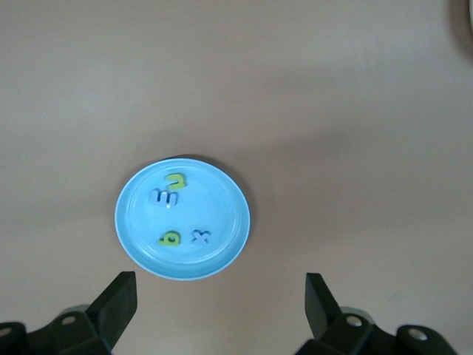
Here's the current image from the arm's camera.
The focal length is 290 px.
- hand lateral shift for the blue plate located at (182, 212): Left by 0.078 m
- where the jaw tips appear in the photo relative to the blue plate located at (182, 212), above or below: Below
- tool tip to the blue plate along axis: 0.285 m
